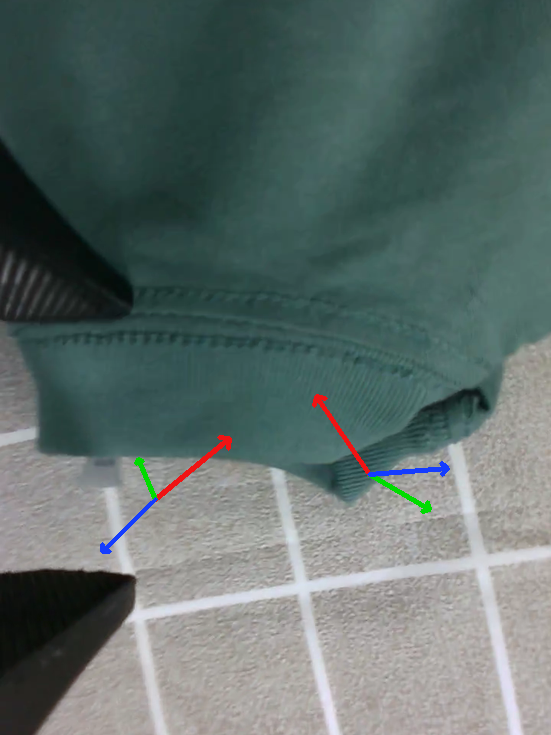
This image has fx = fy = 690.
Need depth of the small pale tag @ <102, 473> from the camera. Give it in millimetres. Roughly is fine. Looks like 163 mm.
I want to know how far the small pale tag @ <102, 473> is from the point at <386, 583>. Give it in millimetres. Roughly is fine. Estimated: 71 mm.
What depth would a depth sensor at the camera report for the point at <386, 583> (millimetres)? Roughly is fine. 152 mm from the camera.
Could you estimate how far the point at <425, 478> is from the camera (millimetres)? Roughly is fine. About 151 mm.
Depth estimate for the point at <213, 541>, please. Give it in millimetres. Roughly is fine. Roughly 157 mm.
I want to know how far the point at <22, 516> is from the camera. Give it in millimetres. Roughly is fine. Its depth is about 163 mm.
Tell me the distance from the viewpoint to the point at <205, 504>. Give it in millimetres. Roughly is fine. Roughly 157 mm from the viewpoint.
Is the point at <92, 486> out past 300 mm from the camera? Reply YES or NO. NO.
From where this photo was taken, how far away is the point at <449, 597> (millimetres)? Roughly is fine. I'd say 150 mm.
